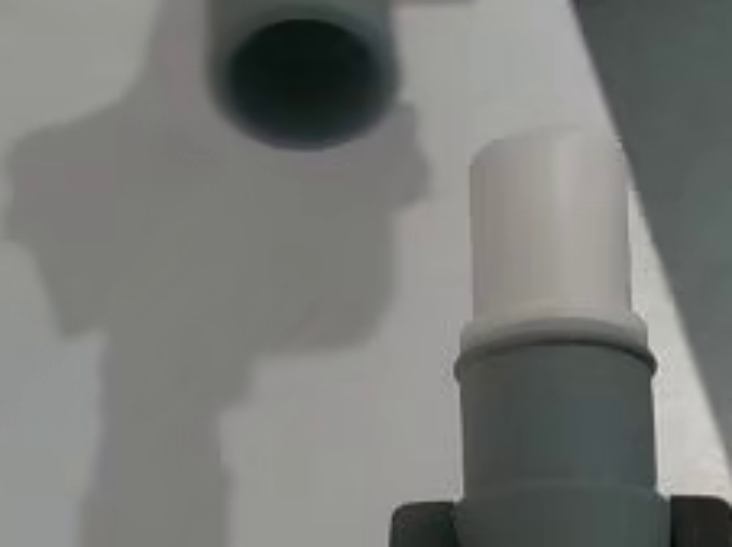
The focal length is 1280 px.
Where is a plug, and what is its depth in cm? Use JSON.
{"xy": [552, 224], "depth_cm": 17.7}
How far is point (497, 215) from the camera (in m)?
0.18
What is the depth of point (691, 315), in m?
1.22
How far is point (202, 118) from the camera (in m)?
0.31
